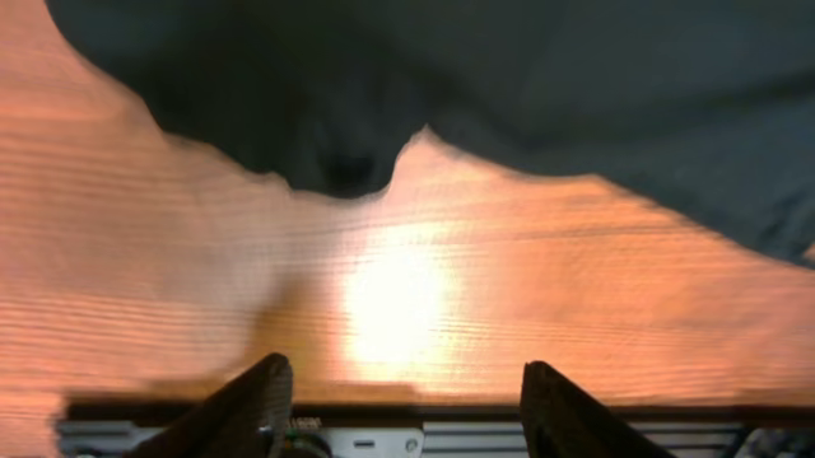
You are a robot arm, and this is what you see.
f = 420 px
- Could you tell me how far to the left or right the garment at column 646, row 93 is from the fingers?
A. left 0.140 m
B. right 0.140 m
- B.
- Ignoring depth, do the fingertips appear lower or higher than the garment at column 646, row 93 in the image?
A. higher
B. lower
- B.
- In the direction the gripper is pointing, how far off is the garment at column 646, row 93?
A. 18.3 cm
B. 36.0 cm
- A.
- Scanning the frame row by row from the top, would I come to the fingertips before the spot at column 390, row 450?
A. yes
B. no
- A.
